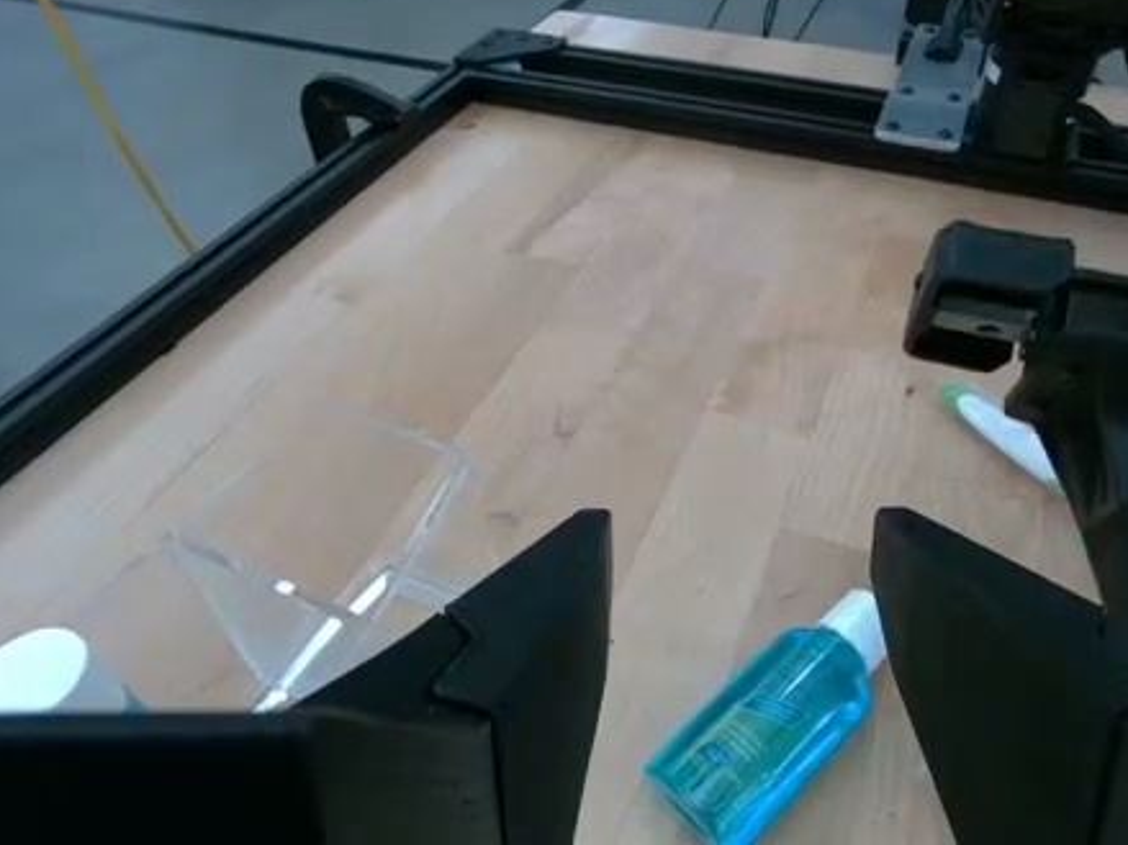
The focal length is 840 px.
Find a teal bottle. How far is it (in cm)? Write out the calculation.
Position in the image: (764, 710)
Edge pixels: (741, 670), (828, 757)
Size in the image = √((828 - 741)² + (757 - 670)²) = 123 px
Physical size ≈ 3.5 cm
Distance = focal length · physical size / size in the image = 840 · 3.5 / 123 = 23.9 cm
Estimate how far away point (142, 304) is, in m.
0.39
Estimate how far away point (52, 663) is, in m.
0.17
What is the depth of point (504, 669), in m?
0.07
